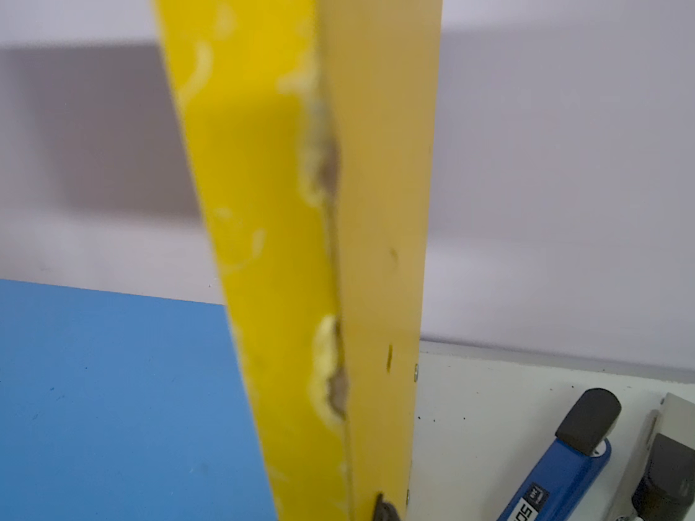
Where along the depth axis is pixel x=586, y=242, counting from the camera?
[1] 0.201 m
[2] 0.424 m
2

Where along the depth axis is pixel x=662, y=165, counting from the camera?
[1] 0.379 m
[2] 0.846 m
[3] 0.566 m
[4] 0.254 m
1

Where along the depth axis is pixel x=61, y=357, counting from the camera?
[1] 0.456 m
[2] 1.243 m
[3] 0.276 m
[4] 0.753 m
3

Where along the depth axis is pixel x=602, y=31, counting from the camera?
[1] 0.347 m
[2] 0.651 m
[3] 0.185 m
1

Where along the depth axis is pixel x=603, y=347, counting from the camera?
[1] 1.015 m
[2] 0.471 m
2

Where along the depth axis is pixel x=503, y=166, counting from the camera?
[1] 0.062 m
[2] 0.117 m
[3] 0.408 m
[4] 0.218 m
3

